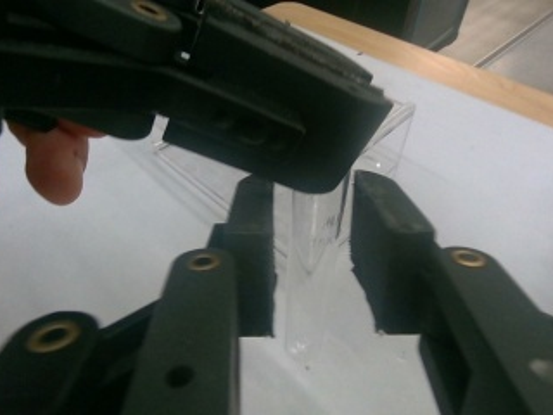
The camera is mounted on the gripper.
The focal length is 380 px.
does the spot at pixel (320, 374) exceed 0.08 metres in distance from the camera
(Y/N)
Y.
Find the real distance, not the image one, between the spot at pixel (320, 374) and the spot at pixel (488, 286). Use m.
~0.129 metres
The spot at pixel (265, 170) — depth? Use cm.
I'd estimate 7.4 centimetres.
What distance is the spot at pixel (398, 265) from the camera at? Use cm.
Somewhere near 7.8 centimetres.
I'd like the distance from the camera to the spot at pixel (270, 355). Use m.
The camera is 0.181 metres from the spot at pixel (270, 355).
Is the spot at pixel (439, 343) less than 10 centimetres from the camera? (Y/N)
Y.
